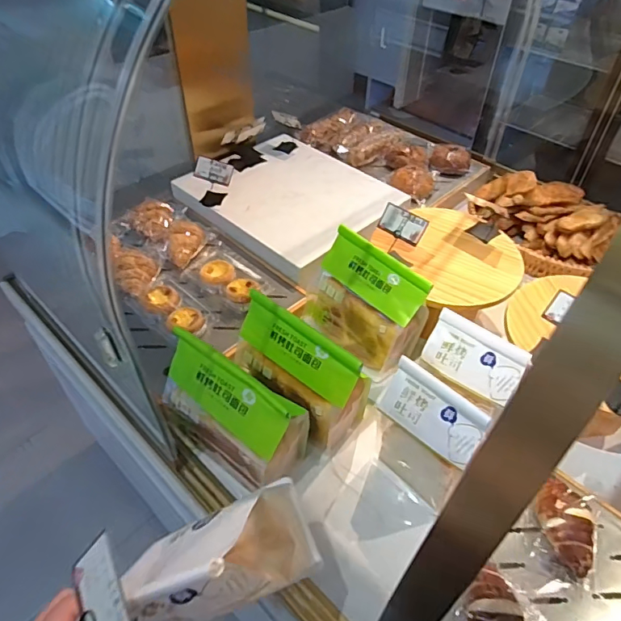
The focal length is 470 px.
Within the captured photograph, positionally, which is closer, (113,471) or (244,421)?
(244,421)

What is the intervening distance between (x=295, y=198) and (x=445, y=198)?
40.9cm

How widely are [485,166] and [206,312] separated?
90.0 centimetres

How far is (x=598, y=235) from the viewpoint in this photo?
100.4 cm

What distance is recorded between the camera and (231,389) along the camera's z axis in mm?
638

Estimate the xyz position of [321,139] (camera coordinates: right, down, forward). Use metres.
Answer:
(0.033, -0.492, 1.334)

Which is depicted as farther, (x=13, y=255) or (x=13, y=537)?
(x=13, y=255)

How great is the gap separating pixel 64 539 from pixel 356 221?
114.7cm

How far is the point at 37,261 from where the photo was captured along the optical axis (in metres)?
2.156

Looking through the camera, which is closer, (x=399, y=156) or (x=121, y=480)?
(x=399, y=156)

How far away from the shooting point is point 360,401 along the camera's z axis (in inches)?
29.66

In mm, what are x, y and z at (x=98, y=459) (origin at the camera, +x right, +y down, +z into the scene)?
(-610, 425, 1393)

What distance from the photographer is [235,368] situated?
2.070ft

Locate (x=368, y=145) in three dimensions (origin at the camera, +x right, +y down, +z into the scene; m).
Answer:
(0.159, -0.451, 1.268)

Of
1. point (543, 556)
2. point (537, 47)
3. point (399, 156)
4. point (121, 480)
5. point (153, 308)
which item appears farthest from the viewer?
point (537, 47)

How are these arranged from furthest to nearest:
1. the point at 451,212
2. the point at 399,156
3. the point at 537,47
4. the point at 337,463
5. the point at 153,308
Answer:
the point at 537,47
the point at 399,156
the point at 451,212
the point at 153,308
the point at 337,463

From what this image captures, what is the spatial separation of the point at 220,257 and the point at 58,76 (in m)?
1.549

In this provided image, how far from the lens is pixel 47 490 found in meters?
1.389

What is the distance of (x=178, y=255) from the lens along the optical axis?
97.0 cm

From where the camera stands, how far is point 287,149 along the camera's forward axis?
1253mm

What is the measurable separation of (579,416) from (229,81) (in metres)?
1.202

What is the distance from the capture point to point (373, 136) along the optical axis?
1.317 m

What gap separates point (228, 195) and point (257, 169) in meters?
0.140
